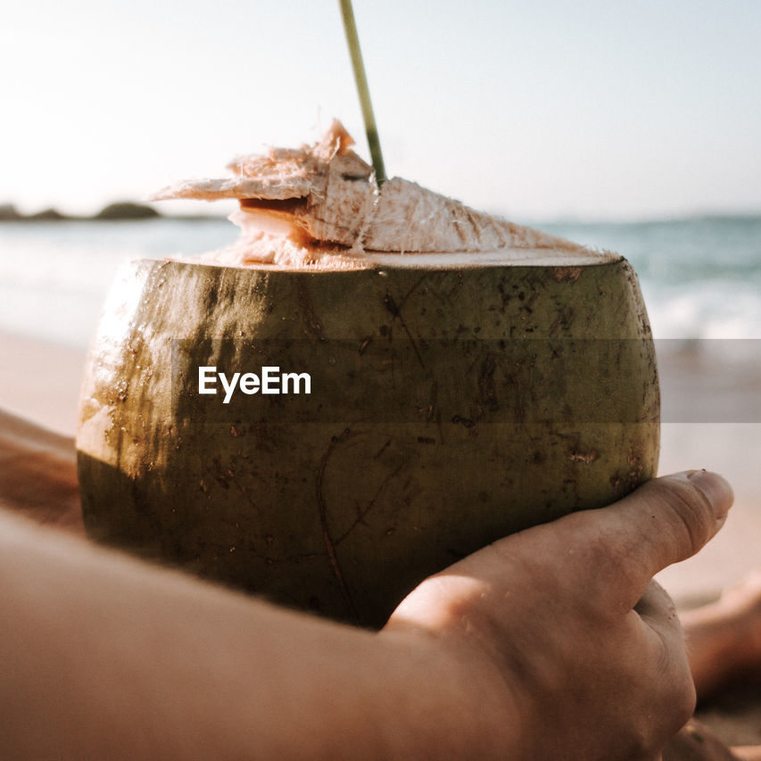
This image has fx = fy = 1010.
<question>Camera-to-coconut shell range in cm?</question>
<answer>29.0</answer>
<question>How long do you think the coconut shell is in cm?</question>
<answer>17.0</answer>
